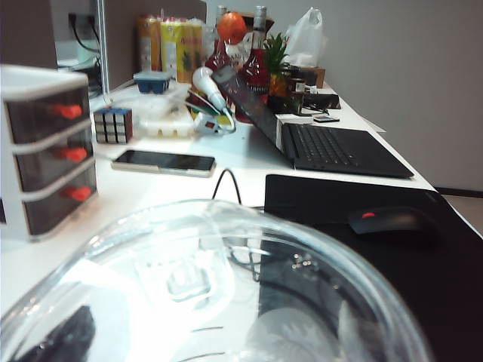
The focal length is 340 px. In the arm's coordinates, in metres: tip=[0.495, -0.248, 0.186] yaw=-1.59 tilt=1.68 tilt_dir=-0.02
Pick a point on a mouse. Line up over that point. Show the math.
Mouse: pixel (388, 219)
Going straight down, the gripper lands: below the image
Offset right in the image ~ 0.179 m
Offset up in the image ~ 0.295 m
Image right, in the arm's axes = (cos(yaw), sin(yaw)) = (cos(-1.59), sin(-1.59)) = (-0.019, -1.000)
Image up, in the arm's axes = (-sin(yaw), cos(yaw)) = (1.000, -0.019)
Move = offset right * image right + offset up * image up = 0.179 * (-0.019, -1.000) + 0.295 * (1.000, -0.019) = (0.292, -0.185) m
New position = tip + move = (0.495, -0.248) + (0.292, -0.185) = (0.787, -0.433) m
Length of the move = sqrt(0.292**2 + (-0.185)**2) = 0.346 m
Lined up already (within 0.02 m)? 0.346 >= 0.02, so no
